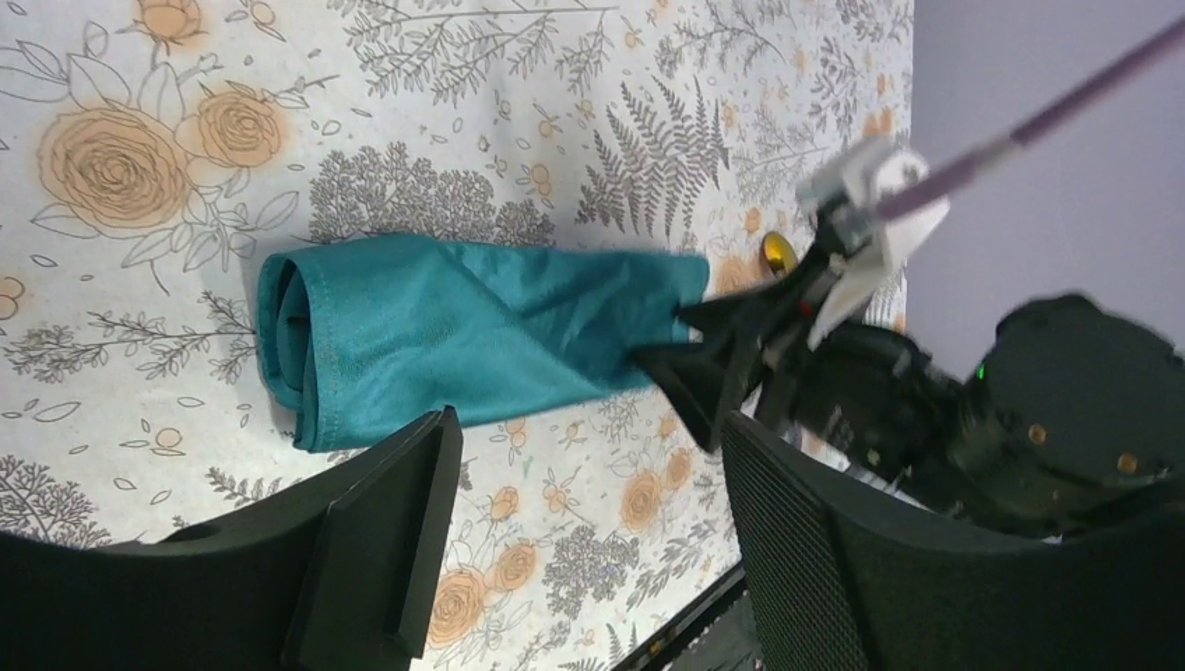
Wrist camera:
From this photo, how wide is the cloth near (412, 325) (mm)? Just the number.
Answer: 86
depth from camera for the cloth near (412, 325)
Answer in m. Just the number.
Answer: 0.243
